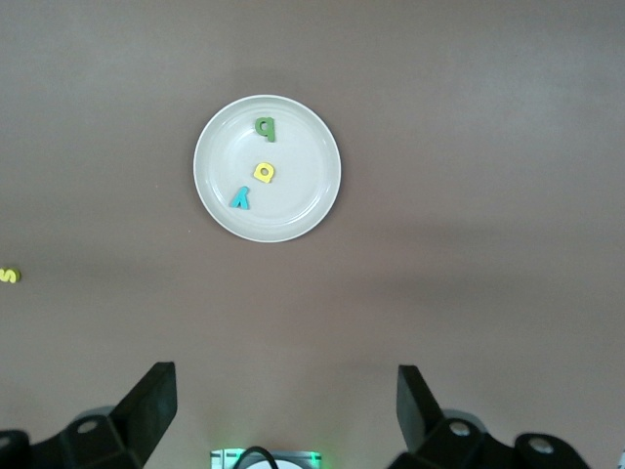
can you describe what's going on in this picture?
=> a round white plate with a few small colourful letters on it sits on a plain greyish-brown surface. another yellow piece is at the left edge, and two black gripper fingers reach in from the bottom corners. between them at the bottom edge there's part of something with a greenish glow and a dark curved cable-like piece.
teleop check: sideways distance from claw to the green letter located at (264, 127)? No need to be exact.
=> left 55 millimeters
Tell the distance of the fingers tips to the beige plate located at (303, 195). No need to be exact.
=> 394 millimeters
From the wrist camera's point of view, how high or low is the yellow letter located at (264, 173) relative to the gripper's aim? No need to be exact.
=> up 104 millimeters
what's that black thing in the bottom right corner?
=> it looks like one of the gripper's fingers.
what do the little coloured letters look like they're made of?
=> plastic or foam, by the look of it
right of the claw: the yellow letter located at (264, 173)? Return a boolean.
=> false
